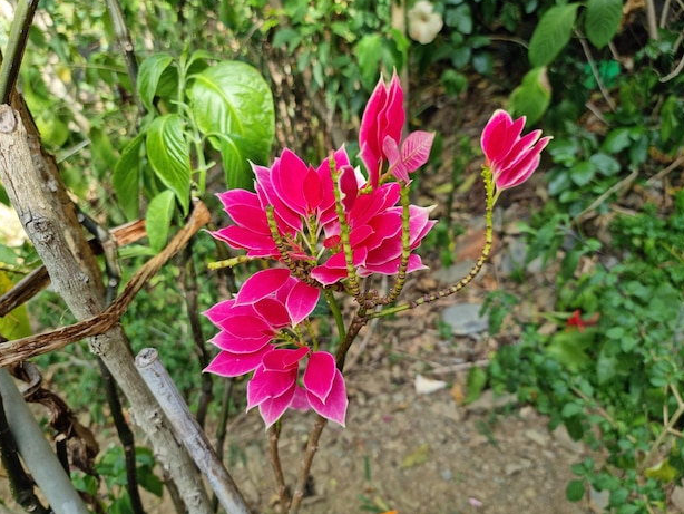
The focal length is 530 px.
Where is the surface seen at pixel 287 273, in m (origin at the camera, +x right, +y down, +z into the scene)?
(-0.04, 0.01, 0.41)

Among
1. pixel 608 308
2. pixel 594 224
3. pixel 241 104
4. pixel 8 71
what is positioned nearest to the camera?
pixel 8 71

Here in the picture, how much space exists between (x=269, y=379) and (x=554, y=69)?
1616 millimetres

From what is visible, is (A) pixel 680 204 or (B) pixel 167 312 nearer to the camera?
(A) pixel 680 204

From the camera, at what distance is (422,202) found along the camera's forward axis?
6.68ft

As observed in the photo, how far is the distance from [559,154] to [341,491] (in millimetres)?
1108

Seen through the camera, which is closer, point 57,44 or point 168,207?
point 168,207

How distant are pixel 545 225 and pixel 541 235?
8cm

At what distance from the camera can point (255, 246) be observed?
0.39 m

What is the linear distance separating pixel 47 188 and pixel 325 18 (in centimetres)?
134

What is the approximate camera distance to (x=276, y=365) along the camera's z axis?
1.34 feet

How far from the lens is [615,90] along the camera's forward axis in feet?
5.91

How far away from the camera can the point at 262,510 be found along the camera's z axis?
1.19 m

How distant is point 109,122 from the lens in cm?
175

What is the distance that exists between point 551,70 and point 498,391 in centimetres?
101

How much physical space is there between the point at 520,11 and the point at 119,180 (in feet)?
5.09

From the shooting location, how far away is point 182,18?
1112mm

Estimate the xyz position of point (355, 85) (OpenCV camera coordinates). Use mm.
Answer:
(44, -540, 1653)

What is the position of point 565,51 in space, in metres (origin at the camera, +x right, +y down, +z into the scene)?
(0.72, -0.66, 1.68)

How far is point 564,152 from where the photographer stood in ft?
5.09

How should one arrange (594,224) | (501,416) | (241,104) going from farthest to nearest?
(594,224)
(501,416)
(241,104)

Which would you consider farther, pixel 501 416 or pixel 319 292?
pixel 501 416

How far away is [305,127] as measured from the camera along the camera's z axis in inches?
73.0
